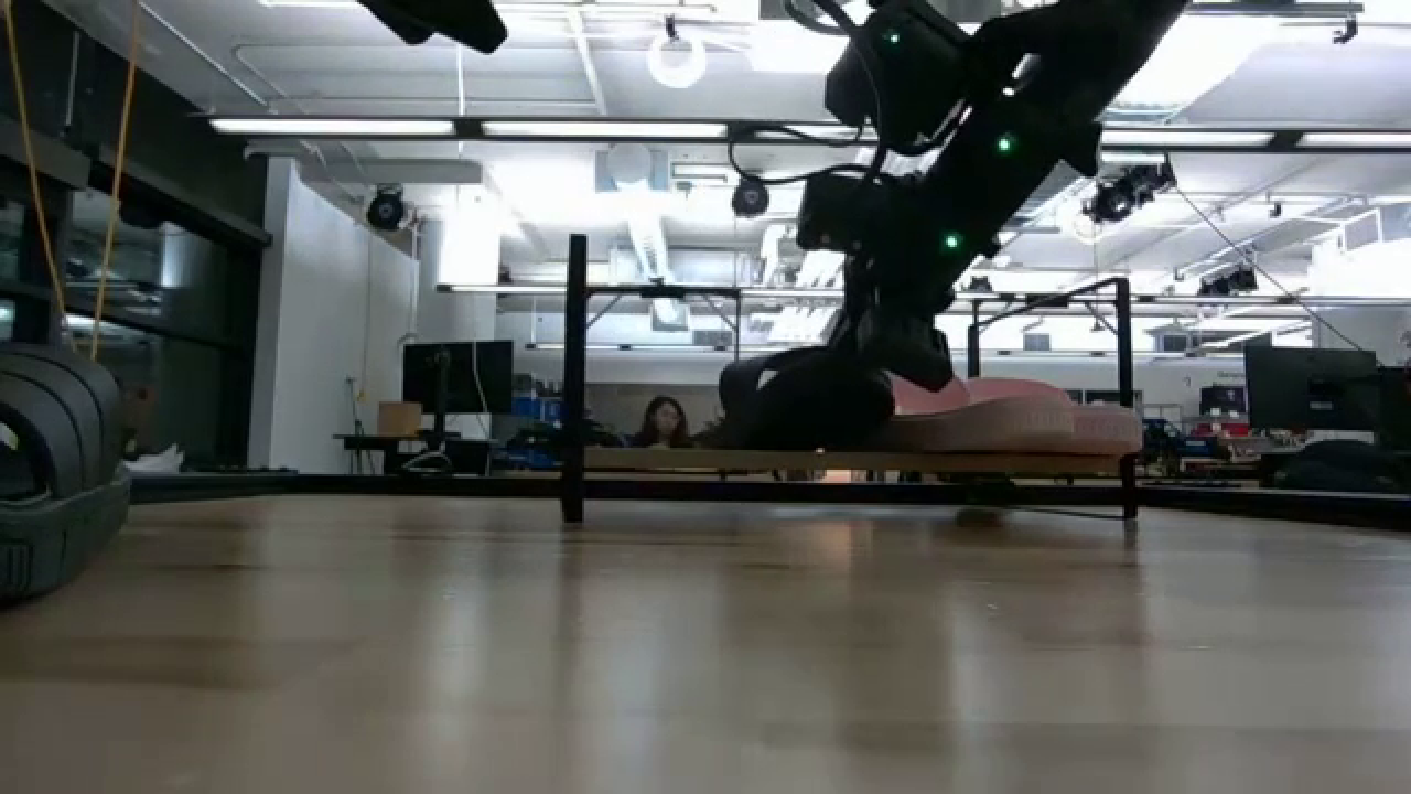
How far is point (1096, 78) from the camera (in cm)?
37.9
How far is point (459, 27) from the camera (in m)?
0.247
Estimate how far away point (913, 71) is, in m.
0.389
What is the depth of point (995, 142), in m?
0.383
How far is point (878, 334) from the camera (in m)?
0.391
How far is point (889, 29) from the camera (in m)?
0.392
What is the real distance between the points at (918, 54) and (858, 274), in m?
0.140
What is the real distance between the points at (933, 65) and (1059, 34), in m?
0.063
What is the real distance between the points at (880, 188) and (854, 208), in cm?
5.9
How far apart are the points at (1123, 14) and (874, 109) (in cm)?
12.8
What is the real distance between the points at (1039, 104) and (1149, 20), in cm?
6.9
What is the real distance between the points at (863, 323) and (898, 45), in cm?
15.1
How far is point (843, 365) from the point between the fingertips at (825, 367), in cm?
1.7
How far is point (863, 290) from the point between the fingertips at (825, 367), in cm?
6.5
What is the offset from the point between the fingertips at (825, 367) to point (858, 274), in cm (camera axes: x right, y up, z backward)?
1.6, 6.0, 4.0
